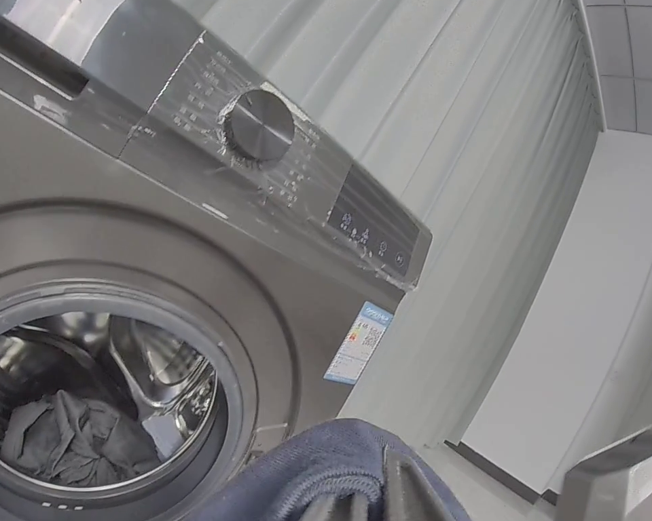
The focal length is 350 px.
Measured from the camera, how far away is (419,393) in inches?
66.41

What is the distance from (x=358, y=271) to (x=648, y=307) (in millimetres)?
2610

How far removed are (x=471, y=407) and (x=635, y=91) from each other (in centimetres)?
262.9

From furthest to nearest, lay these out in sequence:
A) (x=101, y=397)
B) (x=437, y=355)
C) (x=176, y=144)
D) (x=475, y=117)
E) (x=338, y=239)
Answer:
(x=437, y=355) > (x=475, y=117) > (x=101, y=397) > (x=338, y=239) > (x=176, y=144)

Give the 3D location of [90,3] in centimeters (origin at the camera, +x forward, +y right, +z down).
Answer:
(18.6, -16.5, -17.4)

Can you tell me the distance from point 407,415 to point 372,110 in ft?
4.826

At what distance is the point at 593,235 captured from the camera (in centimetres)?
215.7

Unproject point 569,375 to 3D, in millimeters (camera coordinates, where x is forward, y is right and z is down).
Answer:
(1962, 1633, 783)

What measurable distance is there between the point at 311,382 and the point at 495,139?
143.9cm

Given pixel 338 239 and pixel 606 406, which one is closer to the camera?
pixel 338 239

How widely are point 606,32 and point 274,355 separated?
2.698m

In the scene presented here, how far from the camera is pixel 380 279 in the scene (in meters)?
0.427

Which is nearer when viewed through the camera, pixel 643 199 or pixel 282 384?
pixel 282 384

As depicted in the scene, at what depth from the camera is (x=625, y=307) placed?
6.137 ft

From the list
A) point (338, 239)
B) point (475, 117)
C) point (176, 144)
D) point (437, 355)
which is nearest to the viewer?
point (176, 144)

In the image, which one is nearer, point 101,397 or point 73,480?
point 73,480

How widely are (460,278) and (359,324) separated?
126.9 centimetres

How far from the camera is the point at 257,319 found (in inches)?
13.99

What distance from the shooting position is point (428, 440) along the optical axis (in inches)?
78.54

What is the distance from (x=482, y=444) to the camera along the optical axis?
7.073 feet

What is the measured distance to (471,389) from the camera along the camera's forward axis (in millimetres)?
2105

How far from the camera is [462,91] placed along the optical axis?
1.205 m

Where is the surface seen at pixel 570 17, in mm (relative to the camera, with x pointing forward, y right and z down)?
(1581, 1456, -1527)
